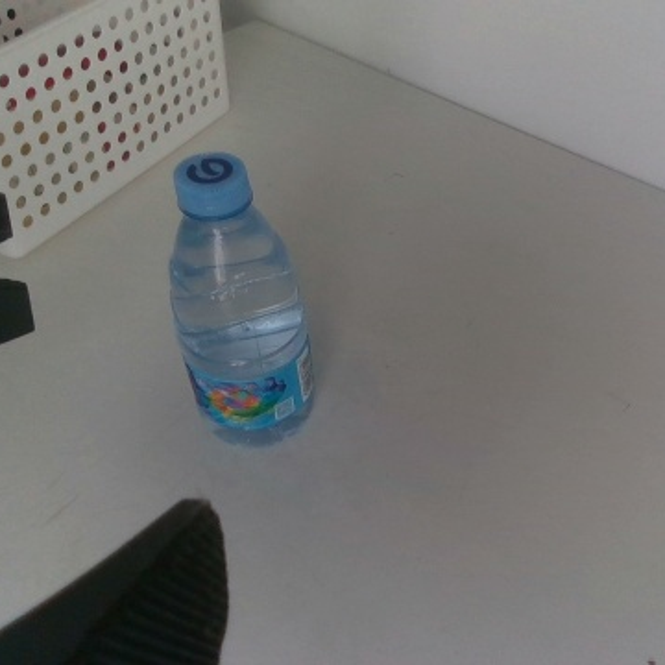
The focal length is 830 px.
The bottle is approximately 6.0 cm in width.
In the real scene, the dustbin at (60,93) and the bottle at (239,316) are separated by 26.1 cm, point to point.
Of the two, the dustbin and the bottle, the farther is the dustbin.
